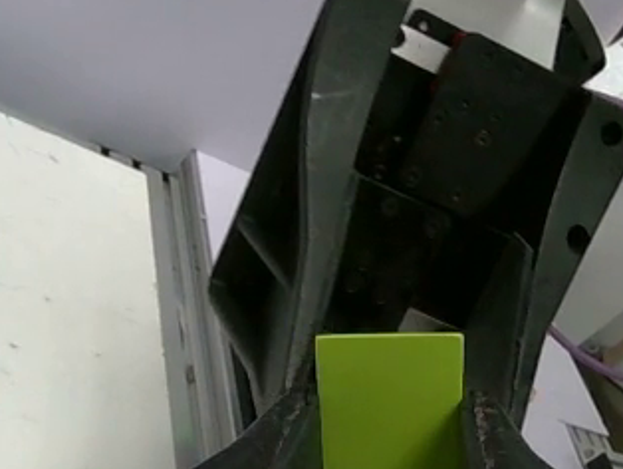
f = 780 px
Q1. Estimate the true distance between the lime-green half-round block at column 389, row 458 and the spot at column 44, row 374.
A1. 408 millimetres

Q2. The spot at column 46, row 159 farther than the spot at column 381, row 410 by?
A2. 511 millimetres

Q3. At what distance from the camera does the lime-green half-round block at column 389, row 458 appear?
A3. 132 millimetres

Q4. How far is the spot at column 302, row 464 from me, looking through this camera?
A4. 115 millimetres

Q5. quick q: the spot at column 300, row 88 farther from cam than the spot at column 112, row 340? (Y/N)
A5. N

